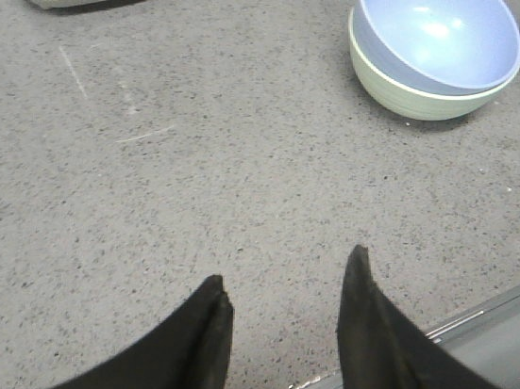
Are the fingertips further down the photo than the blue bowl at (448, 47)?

yes

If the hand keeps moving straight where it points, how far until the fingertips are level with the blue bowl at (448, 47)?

approximately 332 millimetres

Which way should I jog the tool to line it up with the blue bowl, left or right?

right

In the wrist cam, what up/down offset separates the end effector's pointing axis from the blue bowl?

59 millimetres up

